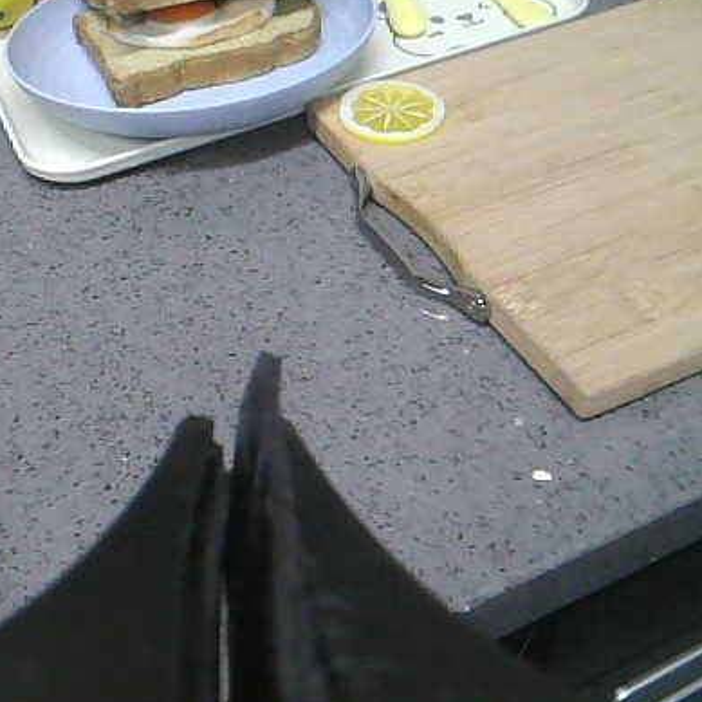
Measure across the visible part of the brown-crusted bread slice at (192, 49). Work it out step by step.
Real size ≈ 13.6 cm
Edge pixels: (92, 60), (318, 37)
Size in the image = √((318 − 92)² + (60 − 37)²) = 227 px
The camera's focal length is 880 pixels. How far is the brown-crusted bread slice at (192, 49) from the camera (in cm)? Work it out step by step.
Distance from the camera = focal length × real size / size in the image = 880 × 13.6 / 227 = 52.7 cm
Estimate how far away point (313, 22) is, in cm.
53.4
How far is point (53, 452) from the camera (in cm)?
35.5
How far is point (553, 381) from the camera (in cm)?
35.2
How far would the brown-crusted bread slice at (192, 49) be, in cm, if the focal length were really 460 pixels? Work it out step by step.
Distance from the camera = focal length × real size / size in the image = 460 × 13.6 / 227 = 27.6 cm
